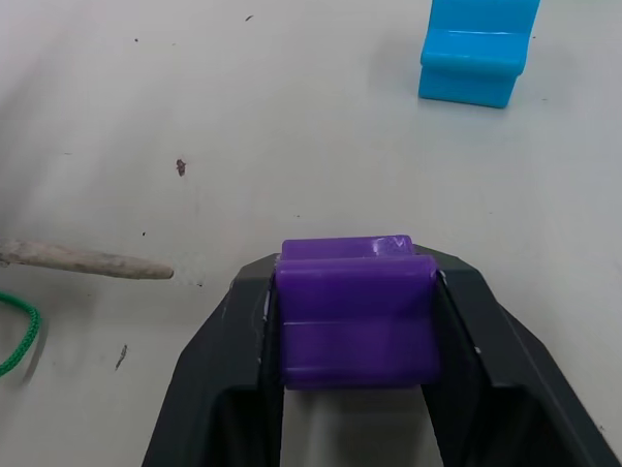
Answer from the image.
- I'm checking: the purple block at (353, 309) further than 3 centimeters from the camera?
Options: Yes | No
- Yes
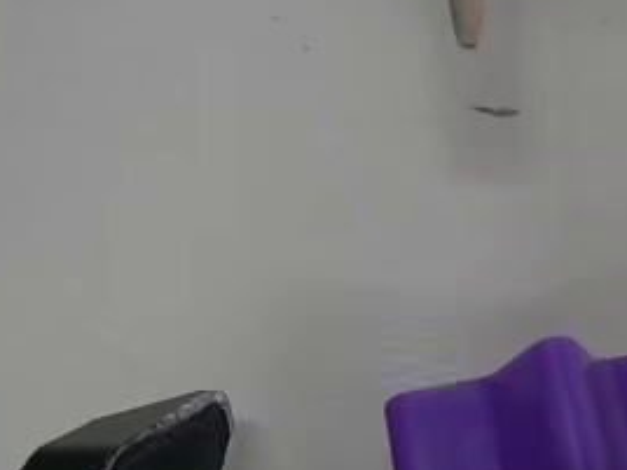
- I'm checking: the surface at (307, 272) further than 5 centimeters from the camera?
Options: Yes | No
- Yes
